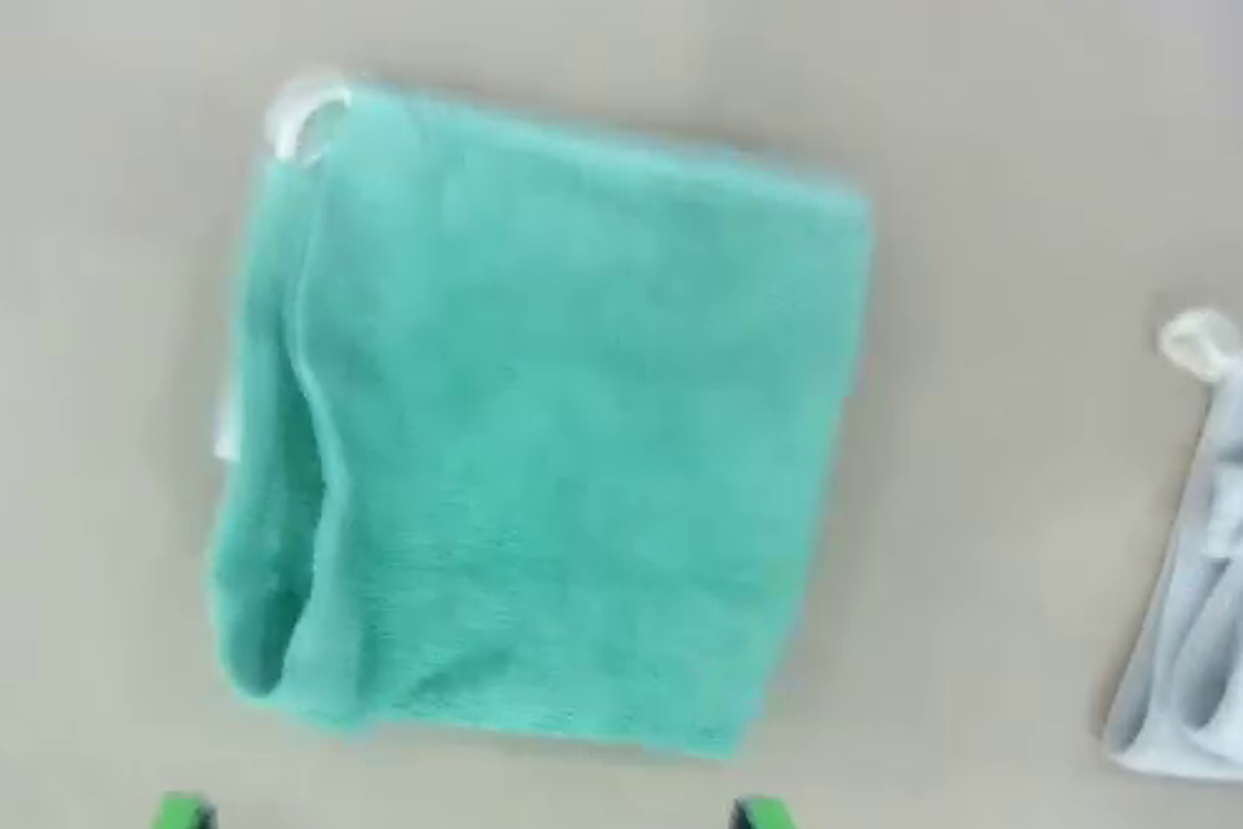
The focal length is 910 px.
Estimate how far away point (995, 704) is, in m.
0.30
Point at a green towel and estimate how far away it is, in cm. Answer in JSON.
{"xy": [546, 415], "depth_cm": 25.5}
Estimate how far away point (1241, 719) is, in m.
0.25
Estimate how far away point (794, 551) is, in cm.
26.1
